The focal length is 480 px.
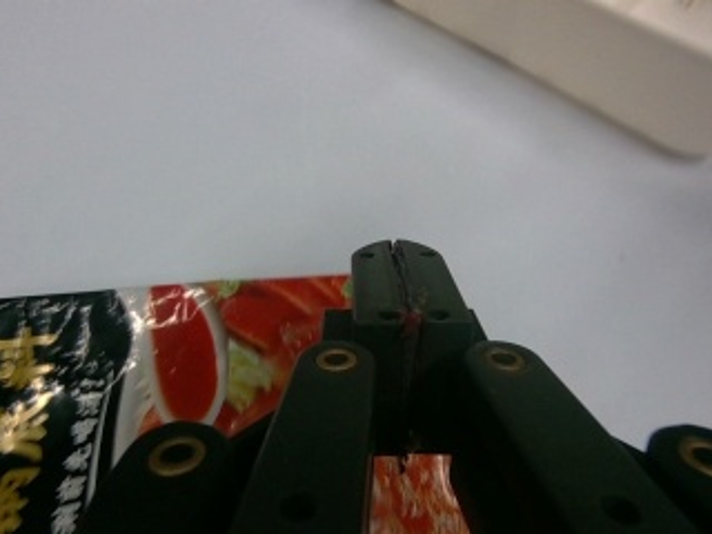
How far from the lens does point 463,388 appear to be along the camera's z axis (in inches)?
2.89

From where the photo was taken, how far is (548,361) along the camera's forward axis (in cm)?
17.3

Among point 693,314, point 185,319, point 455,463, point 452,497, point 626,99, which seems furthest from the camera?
point 626,99

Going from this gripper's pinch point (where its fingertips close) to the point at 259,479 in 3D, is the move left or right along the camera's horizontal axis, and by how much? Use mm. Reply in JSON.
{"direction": "left", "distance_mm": 18}

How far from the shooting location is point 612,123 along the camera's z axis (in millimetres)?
236

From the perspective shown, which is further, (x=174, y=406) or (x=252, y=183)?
(x=252, y=183)

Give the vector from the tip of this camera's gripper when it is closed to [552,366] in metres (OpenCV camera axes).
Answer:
(0.062, 0.028, 0.059)

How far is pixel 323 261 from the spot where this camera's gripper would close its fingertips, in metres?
0.078

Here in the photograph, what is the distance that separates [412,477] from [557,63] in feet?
0.662

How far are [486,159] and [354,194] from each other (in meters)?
0.064

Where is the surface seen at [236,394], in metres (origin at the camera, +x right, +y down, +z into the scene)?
(-0.031, 0.034, 0.127)

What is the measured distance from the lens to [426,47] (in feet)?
0.841

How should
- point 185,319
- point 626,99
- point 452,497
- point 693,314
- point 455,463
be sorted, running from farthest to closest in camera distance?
point 626,99, point 693,314, point 185,319, point 452,497, point 455,463

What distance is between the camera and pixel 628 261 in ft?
0.645

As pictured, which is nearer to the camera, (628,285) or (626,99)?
(628,285)

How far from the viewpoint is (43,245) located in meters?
0.184

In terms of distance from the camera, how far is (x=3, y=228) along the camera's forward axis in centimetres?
18.6

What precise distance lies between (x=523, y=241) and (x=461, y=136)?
0.198 feet

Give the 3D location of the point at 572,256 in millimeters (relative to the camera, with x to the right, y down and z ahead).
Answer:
(88, -4, 196)

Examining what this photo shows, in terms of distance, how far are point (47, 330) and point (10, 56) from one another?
0.173 metres

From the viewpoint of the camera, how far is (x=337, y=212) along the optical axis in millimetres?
200

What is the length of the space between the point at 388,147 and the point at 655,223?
11.9 centimetres

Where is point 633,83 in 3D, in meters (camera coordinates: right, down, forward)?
(0.120, -0.079, 0.210)

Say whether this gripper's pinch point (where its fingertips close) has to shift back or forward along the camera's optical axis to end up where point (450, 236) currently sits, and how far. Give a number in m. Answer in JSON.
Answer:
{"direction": "forward", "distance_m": 0.084}

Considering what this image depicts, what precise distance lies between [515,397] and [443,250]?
132mm

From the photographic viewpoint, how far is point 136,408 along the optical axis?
132 millimetres

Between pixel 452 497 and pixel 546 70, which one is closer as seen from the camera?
pixel 452 497
